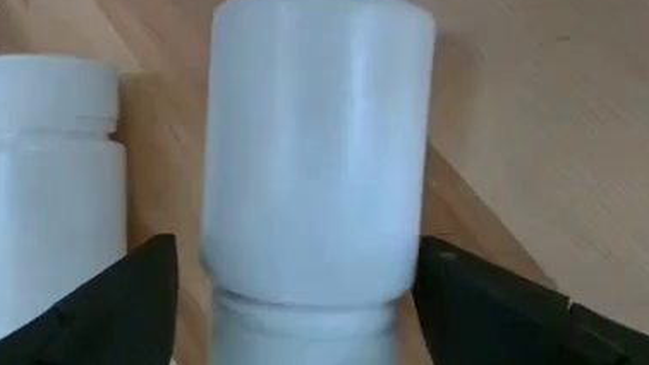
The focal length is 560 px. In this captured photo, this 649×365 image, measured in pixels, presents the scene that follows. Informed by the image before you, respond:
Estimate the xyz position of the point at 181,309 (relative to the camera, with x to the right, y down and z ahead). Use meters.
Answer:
(-0.038, 0.034, 0.145)

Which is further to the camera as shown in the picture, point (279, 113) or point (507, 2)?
point (507, 2)

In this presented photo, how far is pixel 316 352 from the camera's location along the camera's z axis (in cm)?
9.3

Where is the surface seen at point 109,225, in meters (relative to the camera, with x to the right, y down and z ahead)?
(-0.053, 0.011, 0.131)

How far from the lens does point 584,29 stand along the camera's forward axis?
0.11 meters

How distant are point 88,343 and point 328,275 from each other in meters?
0.04

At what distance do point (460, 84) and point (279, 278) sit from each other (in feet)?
0.18

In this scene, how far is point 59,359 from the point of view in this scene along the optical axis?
58mm

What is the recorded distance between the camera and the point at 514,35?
111 mm

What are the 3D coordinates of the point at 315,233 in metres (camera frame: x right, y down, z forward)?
(-0.002, 0.008, 0.090)

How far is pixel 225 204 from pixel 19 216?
5.6 centimetres

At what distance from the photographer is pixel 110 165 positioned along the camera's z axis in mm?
130

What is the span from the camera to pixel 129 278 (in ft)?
0.27

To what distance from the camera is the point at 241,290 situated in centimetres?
9.3

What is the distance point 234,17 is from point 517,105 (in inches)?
2.24

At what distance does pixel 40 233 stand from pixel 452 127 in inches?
3.64

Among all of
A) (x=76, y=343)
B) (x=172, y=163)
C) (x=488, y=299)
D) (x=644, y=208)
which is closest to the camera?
(x=76, y=343)

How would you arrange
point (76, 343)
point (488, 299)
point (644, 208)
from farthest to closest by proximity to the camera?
point (644, 208), point (488, 299), point (76, 343)

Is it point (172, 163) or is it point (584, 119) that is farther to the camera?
point (172, 163)

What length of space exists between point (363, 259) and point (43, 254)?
0.245ft

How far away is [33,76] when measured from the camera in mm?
115

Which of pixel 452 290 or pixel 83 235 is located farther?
pixel 83 235

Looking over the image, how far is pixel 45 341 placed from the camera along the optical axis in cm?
6.1
